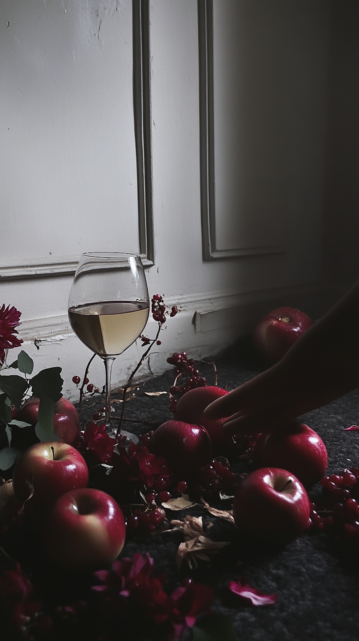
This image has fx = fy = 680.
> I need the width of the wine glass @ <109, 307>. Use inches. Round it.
4 in
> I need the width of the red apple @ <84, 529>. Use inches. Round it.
3 in
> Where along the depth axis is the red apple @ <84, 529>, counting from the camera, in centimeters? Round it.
59 cm
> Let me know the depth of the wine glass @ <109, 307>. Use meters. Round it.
0.81 m
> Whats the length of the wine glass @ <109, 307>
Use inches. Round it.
9 in
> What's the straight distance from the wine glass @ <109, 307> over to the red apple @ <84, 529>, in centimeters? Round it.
29 cm
